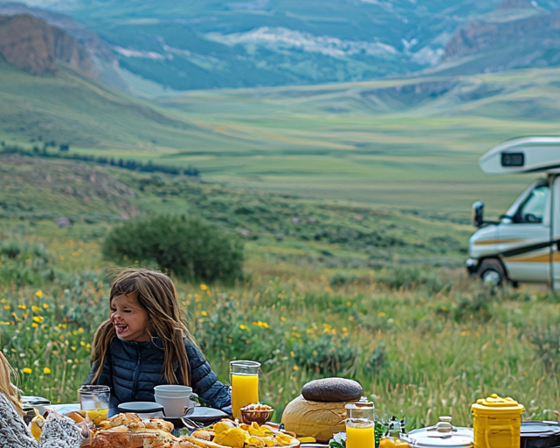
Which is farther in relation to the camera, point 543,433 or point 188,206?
point 188,206

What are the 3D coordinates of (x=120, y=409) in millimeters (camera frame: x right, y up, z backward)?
(-640, -751, -3682)

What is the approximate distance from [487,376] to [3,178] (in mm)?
62134

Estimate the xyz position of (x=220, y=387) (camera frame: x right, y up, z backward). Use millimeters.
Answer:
(-276, -760, -4223)

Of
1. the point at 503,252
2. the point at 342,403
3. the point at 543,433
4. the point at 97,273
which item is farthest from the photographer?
the point at 503,252

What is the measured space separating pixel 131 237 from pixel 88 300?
8593 millimetres

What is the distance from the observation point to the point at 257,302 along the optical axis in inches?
509

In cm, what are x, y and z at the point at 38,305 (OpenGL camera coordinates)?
(-242, -83, -925)

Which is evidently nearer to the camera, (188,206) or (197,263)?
(197,263)

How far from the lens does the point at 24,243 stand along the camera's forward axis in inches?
701

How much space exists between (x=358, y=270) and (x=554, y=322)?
13134 mm

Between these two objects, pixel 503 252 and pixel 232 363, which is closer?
pixel 232 363

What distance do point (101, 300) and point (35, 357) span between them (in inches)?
112

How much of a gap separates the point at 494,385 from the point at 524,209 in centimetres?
925

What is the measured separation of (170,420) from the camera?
12.1 feet

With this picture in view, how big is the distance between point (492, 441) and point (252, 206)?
65.3 metres

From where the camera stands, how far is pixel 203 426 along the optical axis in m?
3.57

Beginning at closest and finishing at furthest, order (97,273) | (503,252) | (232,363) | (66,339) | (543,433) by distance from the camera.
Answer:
(543,433)
(232,363)
(66,339)
(97,273)
(503,252)

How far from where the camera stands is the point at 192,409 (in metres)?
3.80

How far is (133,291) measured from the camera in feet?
13.6

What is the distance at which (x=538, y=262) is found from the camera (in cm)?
1599

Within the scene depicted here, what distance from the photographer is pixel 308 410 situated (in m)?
3.19

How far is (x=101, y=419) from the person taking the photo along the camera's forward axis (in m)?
3.38
